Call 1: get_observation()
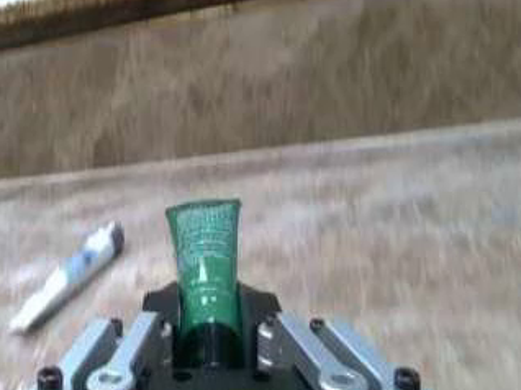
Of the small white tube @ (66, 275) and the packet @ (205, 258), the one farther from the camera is the small white tube.
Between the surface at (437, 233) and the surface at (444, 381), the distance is 0.136 m.
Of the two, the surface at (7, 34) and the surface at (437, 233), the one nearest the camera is the surface at (437, 233).
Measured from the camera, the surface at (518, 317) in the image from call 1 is 0.365 m away.
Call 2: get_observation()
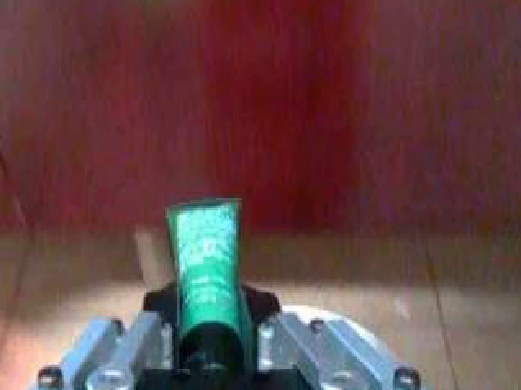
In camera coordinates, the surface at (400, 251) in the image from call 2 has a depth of 0.803 m.
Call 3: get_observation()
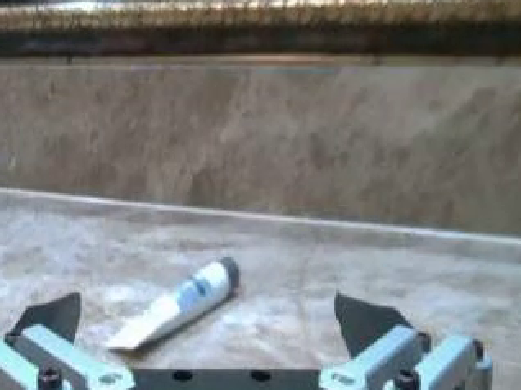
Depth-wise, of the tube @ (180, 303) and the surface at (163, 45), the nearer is the tube @ (180, 303).
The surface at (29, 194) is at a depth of 0.639 m.
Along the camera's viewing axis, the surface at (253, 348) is 0.369 m out.
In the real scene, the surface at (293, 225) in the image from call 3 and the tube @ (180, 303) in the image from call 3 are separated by 0.205 m, point to point.
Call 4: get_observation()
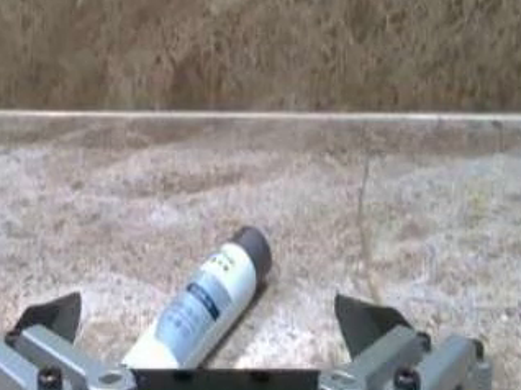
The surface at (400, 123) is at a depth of 0.382 m.
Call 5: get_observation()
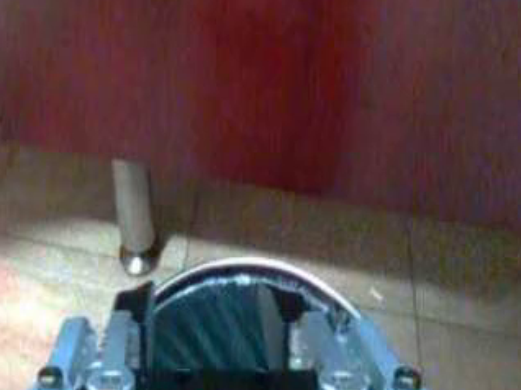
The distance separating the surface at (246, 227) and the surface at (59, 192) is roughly 0.288 m.
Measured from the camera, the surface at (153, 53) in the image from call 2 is 0.450 m away.
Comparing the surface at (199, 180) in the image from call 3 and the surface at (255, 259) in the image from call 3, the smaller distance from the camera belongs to the surface at (255, 259) in the image from call 3.
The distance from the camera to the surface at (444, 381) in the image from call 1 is 0.329 m.
